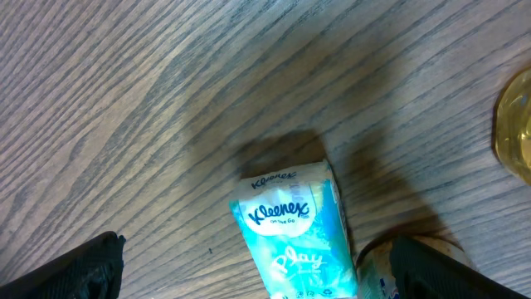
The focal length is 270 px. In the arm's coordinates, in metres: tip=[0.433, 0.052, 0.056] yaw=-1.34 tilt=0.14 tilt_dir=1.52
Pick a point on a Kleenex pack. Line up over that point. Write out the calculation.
Kleenex pack: at (286, 204)
Going straight down, the gripper lands at: (273, 191)
Error right in the image ≈ 0.007 m
Error up in the image ≈ -0.006 m
Image right, in the arm's axes = (cos(yaw), sin(yaw)) = (cos(-1.34), sin(-1.34)) = (0.229, -0.973)
Image up, in the arm's axes = (-sin(yaw), cos(yaw)) = (0.973, 0.229)
Move = error right · image right + error up · image up = 0.007 · (0.229, -0.973) + (-0.006) · (0.973, 0.229) = (-0.004, -0.008) m
New position = tip + move = (0.433, 0.052) + (-0.004, -0.008) = (0.429, 0.044) m
Distance to move = √((-0.004)² + (-0.008)²) = 0.009 m
Lined up already (within 0.02 m)? 0.009 < 0.02, so yes
